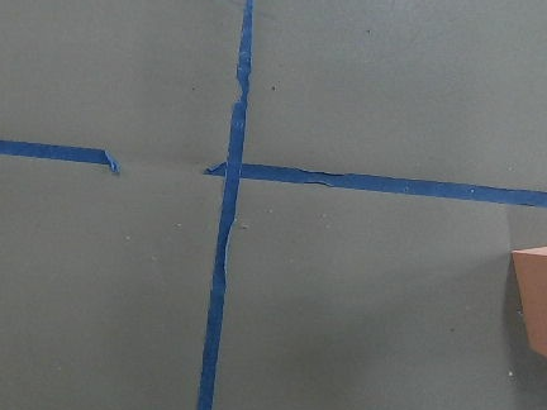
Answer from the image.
<question>Work out how far the spot at pixel (252, 8) is from the camera's viewpoint. Use inches. Leave out the unit.</question>
<answer>15.4</answer>
<question>How far off is the spot at pixel (146, 254) from whoever took this picture (inches)? Leave out the unit.</question>
<answer>15.5</answer>
<question>I want to know how far the spot at pixel (146, 254) is from the spot at pixel (281, 248). Use inches. Leave out the unit.</question>
<answer>3.6</answer>
<question>What's the spatial distance between the spot at pixel (222, 67) and the spot at pixel (524, 305) (inches)? Leave out the unit.</question>
<answer>9.7</answer>
